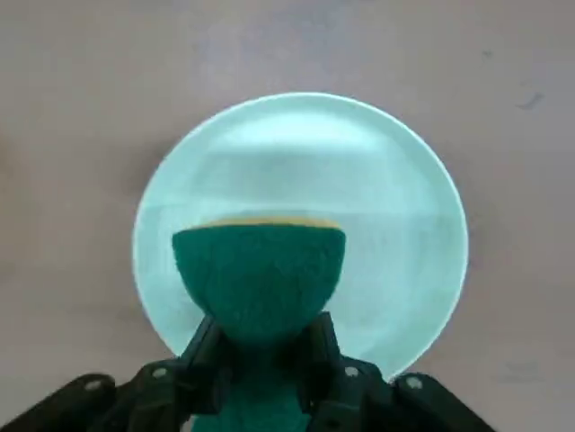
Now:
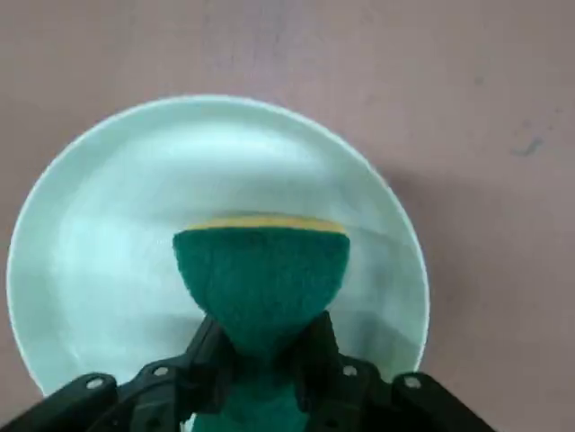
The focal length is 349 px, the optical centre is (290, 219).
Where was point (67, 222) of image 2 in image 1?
[170, 211]
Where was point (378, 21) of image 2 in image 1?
[404, 16]
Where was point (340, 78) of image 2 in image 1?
[378, 66]
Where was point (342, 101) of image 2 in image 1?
[380, 84]
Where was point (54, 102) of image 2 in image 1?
[145, 114]
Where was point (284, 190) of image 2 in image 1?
[341, 162]
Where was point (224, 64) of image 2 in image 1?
[282, 66]
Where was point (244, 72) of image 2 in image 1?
[300, 70]
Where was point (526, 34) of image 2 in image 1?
[522, 12]
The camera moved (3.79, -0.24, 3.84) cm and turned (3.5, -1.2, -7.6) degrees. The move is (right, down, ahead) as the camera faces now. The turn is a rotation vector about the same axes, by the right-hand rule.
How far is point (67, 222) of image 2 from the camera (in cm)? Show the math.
Same point in image 1: (170, 211)
Lens distortion: small
Corrected for the turn = (170, 211) rotated by (-3.5, 1.2, 7.6) degrees = (179, 217)
Parallax in x = 179 - 67 = 112 px
Pixels from centre = 179 - 290 = -111 px
Depth = (focal length × move right - pixels from centre × move ahead) / parallax = (349 × 3.79 - (-111) × 3.84) / 112 = (1322.71 - (-426.24)) / 112 = 1748.95 / 112 = 15.6 cm
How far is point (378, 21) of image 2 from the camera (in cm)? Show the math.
Same point in image 1: (404, 16)
Lens distortion: small
Corrected for the turn = (404, 16) rotated by (-3.5, 1.2, 7.6) degrees = (432, 59)
Parallax in x = 432 - 378 = 54 px
Pixels from centre = 432 - 290 = 142 px
Depth = (focal length × move right - pixels from centre × move ahead) / parallax = (349 × 3.79 - 142 × 3.84) / 54 = (1322.71 - 545.28) / 54 = 777.43 / 54 = 14.4 cm
